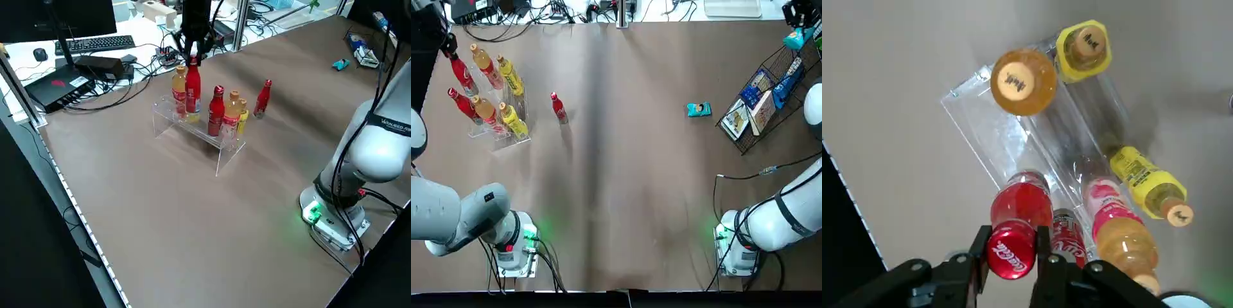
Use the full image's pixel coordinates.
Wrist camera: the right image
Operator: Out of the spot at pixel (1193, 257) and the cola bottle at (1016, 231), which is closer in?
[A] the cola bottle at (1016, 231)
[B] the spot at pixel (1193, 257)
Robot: A
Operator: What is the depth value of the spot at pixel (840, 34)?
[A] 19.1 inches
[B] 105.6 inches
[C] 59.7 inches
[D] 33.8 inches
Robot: A
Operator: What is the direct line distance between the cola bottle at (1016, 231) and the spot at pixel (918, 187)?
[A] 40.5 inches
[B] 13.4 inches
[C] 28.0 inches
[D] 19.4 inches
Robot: D
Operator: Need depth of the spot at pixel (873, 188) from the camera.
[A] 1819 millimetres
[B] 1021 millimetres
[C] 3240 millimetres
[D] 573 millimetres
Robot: D
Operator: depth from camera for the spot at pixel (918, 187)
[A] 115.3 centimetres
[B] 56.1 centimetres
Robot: B
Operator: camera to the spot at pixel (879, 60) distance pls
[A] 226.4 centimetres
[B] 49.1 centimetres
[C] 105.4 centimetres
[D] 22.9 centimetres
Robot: B
